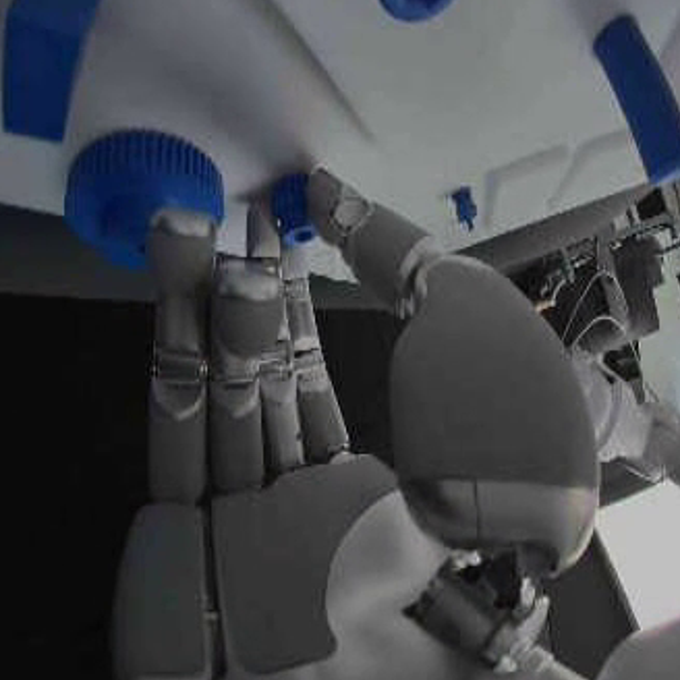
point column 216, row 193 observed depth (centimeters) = 9
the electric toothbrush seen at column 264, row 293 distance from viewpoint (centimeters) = No electric toothbrush in this image
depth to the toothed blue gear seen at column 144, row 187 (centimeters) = 7
